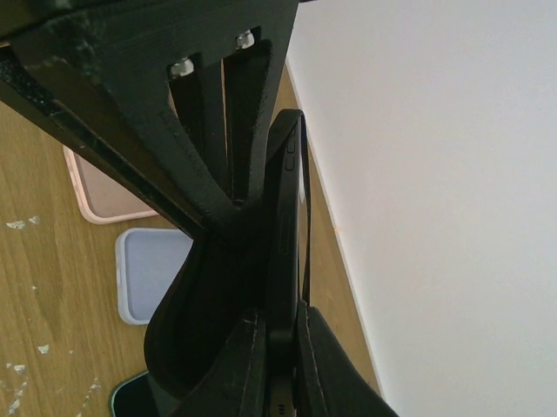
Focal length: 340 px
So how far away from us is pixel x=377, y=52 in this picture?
47.0 centimetres

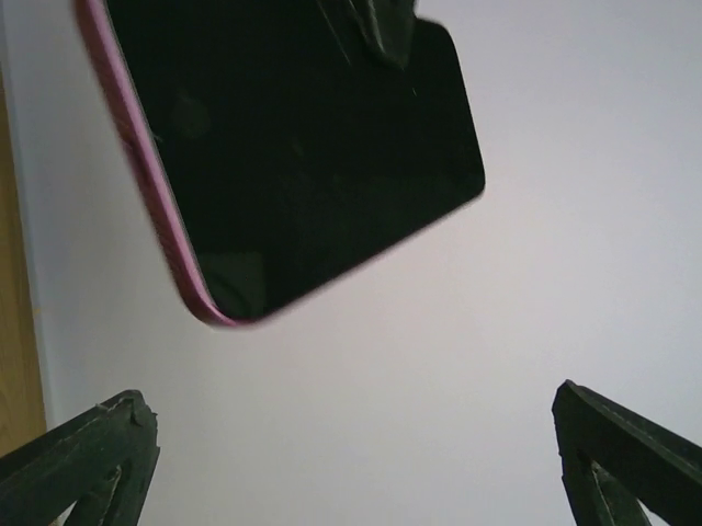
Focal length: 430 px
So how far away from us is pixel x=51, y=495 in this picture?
6.4 centimetres

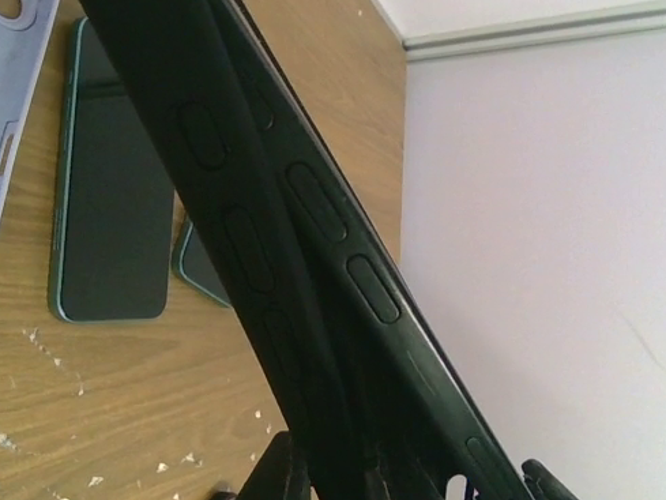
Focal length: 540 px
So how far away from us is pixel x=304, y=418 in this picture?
7.7 centimetres

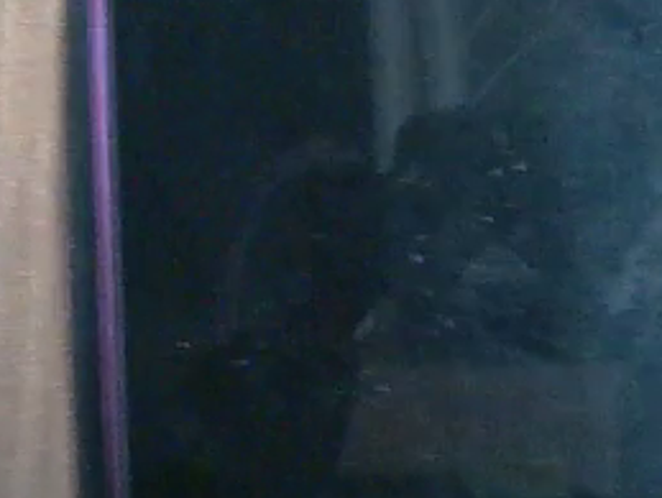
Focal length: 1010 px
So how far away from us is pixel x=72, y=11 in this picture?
9.8 centimetres

